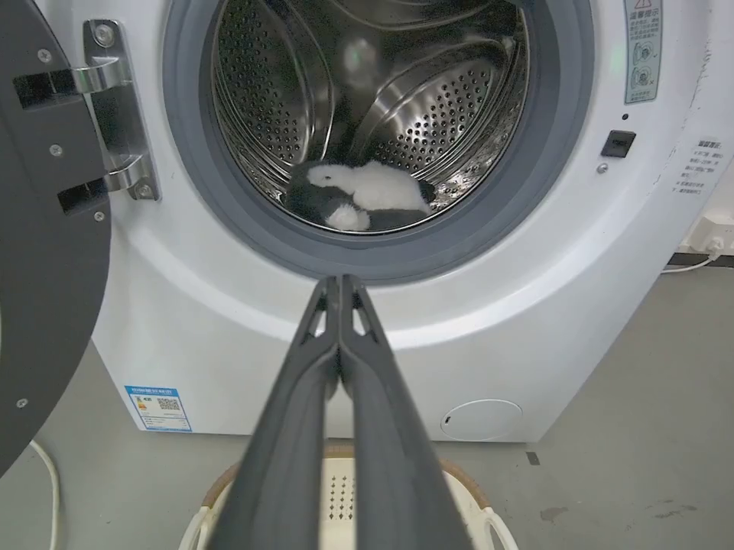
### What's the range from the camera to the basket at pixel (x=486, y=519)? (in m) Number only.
0.386

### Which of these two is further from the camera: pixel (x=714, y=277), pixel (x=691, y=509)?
pixel (x=714, y=277)

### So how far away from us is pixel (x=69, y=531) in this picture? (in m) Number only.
0.453

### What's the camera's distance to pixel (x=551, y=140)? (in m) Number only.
0.314

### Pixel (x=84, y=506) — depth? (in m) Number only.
0.476

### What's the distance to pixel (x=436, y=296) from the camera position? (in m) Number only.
0.416

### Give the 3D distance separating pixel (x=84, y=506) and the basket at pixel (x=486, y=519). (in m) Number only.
0.514

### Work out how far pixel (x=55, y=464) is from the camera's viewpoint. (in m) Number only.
0.511

